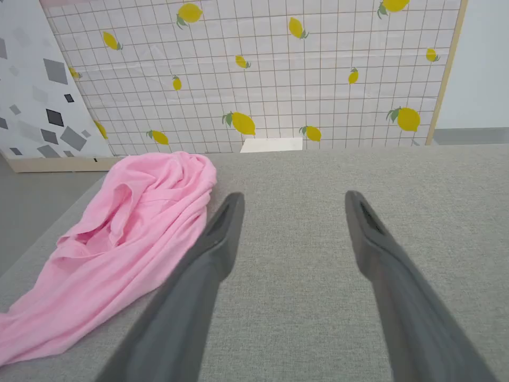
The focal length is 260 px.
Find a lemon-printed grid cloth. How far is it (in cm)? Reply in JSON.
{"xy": [207, 73], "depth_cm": 83.8}
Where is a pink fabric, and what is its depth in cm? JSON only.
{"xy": [120, 251], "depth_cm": 23.5}
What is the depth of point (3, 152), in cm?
107.9
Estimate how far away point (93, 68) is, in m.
0.845
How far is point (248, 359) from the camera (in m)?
0.192
